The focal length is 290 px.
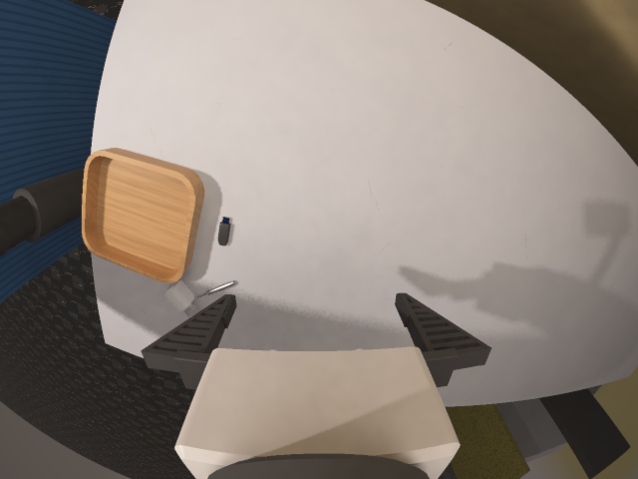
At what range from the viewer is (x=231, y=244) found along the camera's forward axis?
333mm

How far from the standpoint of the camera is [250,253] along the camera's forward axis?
0.338 meters

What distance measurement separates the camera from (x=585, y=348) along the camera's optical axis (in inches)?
18.68

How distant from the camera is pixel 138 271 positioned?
12.18 inches

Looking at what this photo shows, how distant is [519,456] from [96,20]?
210.7 centimetres

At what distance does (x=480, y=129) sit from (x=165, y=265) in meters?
0.429

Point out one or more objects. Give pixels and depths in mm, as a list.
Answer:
- tray (141, 213): 309 mm
- plug (224, 232): 319 mm

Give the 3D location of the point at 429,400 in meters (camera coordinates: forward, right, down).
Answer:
(0.076, 0.035, 0.051)

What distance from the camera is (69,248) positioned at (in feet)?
1.907

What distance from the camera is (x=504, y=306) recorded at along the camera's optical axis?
0.390 metres

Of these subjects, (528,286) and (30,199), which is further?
(528,286)

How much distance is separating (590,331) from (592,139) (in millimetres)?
473

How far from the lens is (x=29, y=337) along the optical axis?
145.4 cm

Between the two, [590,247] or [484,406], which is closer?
[590,247]

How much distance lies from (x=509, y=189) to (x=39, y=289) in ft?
7.863

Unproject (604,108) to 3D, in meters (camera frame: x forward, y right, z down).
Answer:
(0.349, 0.610, -0.280)

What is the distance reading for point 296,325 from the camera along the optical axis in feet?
1.247

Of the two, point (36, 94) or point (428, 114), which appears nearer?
point (428, 114)
